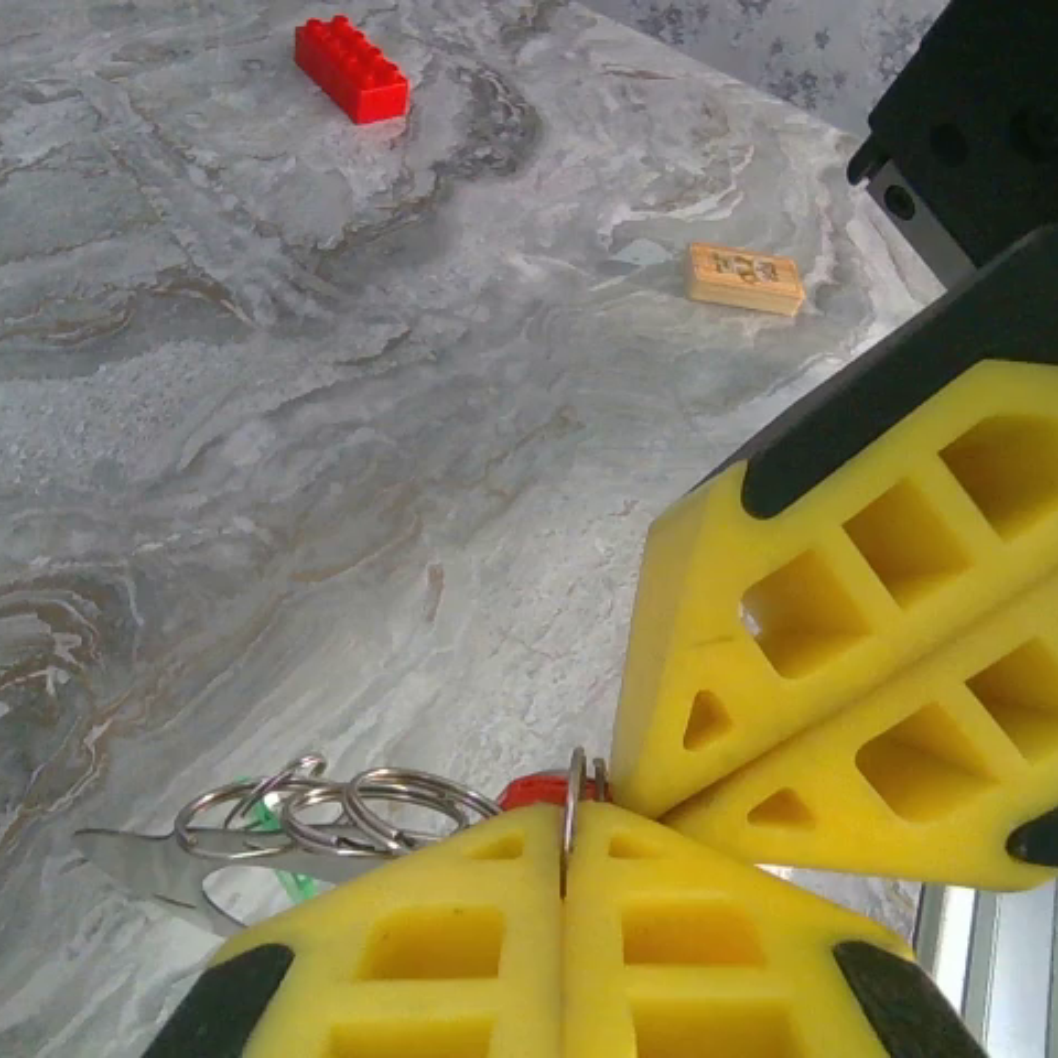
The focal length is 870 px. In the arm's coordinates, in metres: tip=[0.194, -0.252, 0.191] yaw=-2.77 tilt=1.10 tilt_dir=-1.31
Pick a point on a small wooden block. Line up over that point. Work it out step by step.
Small wooden block: at (721, 274)
Going straight down, the gripper lands at: (409, 1040)
Offset right in the image: about 0.122 m
Offset up in the image: about 0.339 m
Image right, in the arm's axes = (cos(yaw), sin(yaw)) = (cos(-2.77), sin(-2.77)) = (-0.932, -0.363)
Image up, in the arm's axes = (-sin(yaw), cos(yaw)) = (0.363, -0.932)
Move = offset right * image right + offset up * image up = 0.122 * (-0.932, -0.363) + 0.339 * (0.363, -0.932) = (0.009, -0.360) m
Target = tip + move = (0.194, -0.252) + (0.009, -0.360) = (0.203, -0.612) m
Distance to move = sqrt(0.009^2 + (-0.360)^2) = 0.360 m
Lined up before moving (within 0.02 m)? 0.360 >= 0.02, so no
